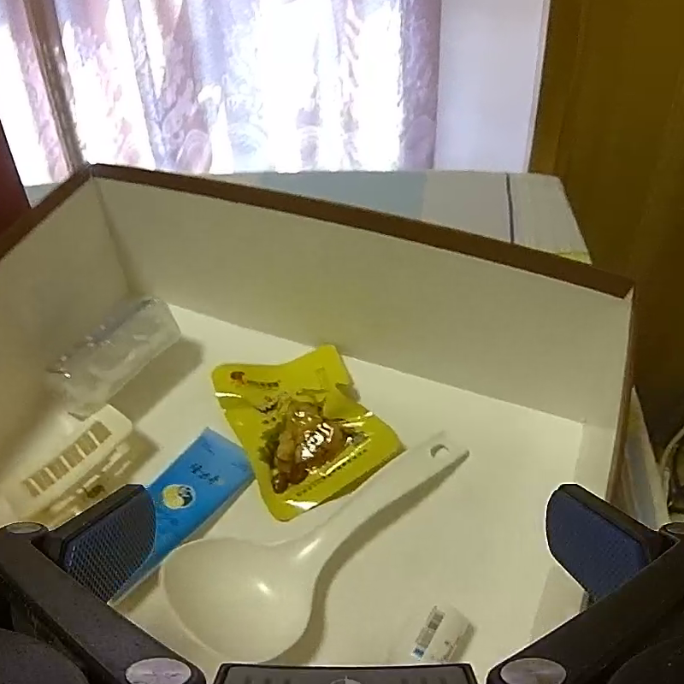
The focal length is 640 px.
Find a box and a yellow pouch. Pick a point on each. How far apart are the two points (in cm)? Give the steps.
Box: at (491, 341), depth: about 34.8 cm
Yellow pouch: at (310, 441), depth: about 34.6 cm
Gap across the image: about 11.4 cm
Depth gap = 34.8 - 34.6 = 0.2 cm
Total distance = sqrt(gap across the image^2 + depth gap^2) = sqrt(11.4^2 + 0.2^2) = 11.4 cm
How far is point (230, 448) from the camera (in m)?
0.36
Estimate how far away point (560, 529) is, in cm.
12.3
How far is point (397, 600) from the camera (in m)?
0.30
